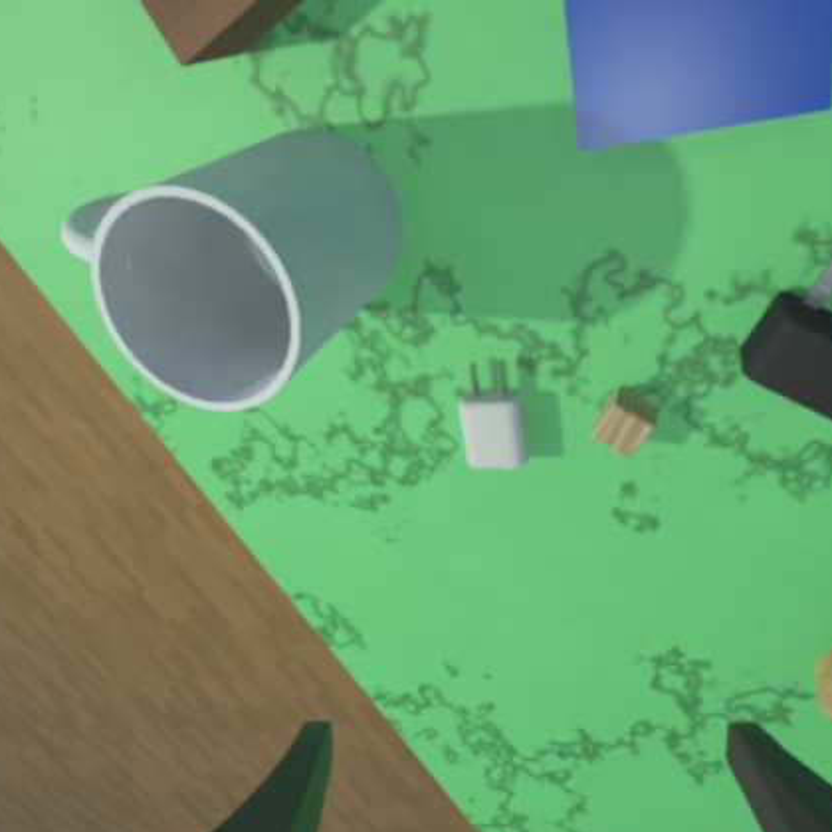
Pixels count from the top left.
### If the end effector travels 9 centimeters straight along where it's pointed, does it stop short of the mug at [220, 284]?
Yes.

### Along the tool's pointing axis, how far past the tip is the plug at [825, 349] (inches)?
Approx. 5.7 inches.

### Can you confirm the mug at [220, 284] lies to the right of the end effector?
No.

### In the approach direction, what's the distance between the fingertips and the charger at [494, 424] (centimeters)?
Approx. 21.0 centimeters.

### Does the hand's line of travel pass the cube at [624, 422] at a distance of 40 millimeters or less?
No.

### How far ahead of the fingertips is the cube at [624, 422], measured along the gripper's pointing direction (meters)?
Approx. 0.190 meters.

